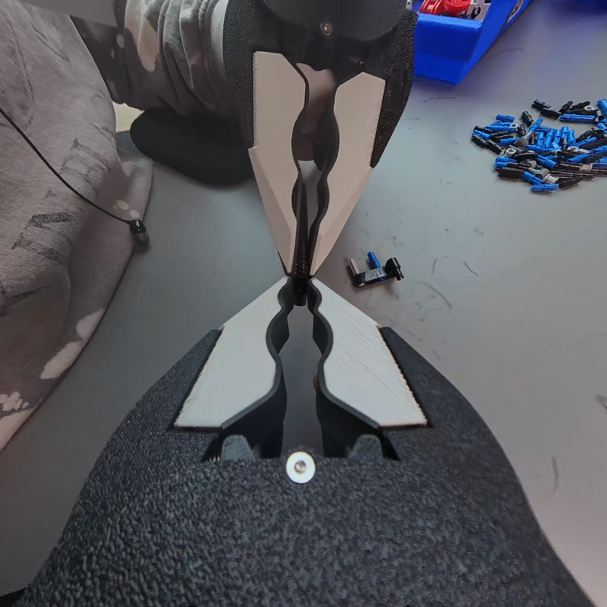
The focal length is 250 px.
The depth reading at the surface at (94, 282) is 0.199 m.
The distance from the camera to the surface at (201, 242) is 0.223 m.
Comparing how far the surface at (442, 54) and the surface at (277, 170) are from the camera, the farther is the surface at (442, 54).
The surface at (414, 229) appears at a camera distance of 0.205 m.
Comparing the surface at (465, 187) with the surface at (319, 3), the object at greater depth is the surface at (465, 187).
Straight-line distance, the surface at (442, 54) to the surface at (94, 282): 0.394 m.
